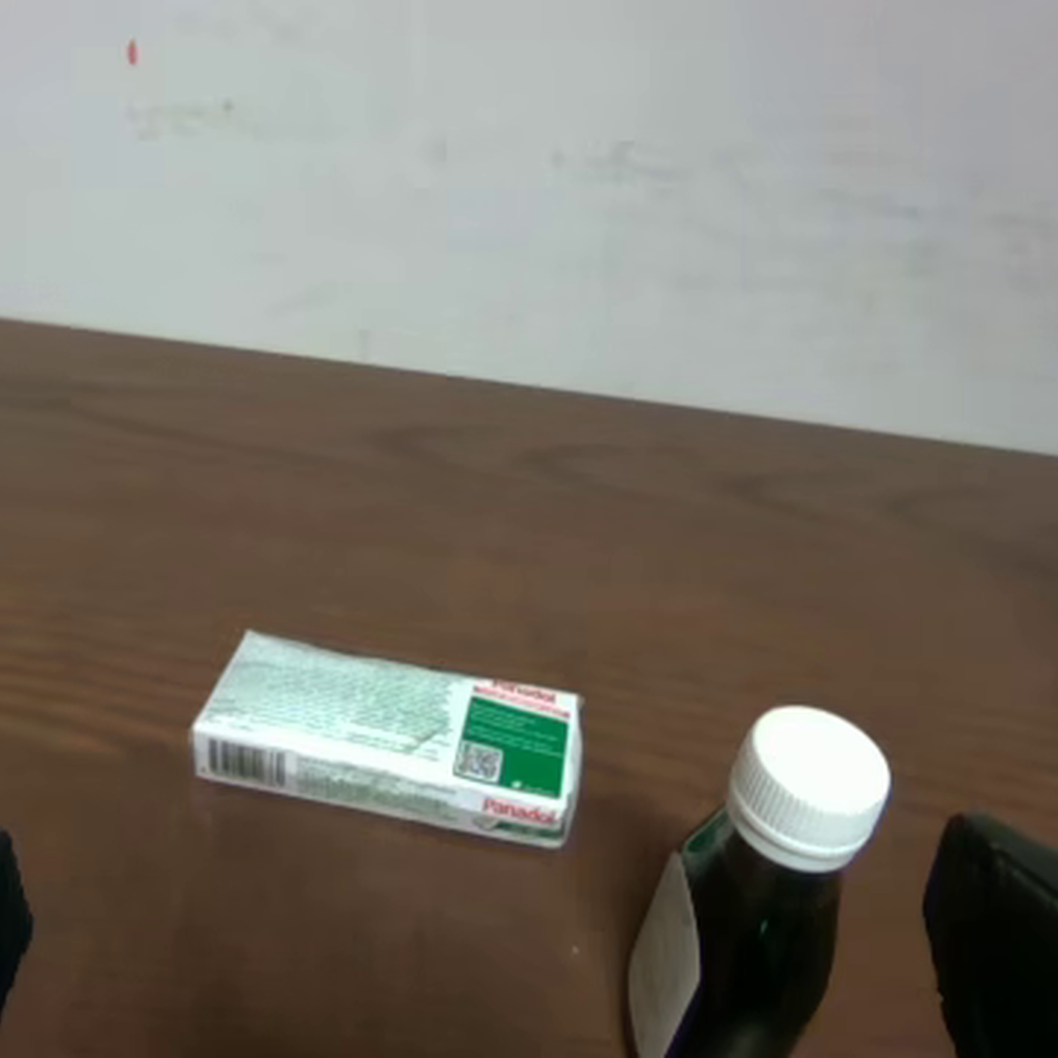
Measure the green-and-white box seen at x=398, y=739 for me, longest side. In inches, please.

4.8

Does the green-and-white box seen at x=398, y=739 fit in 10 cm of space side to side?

Yes.

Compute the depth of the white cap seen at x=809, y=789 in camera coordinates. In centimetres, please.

19.3

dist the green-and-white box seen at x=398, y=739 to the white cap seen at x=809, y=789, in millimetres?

144

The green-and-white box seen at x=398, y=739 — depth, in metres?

0.304

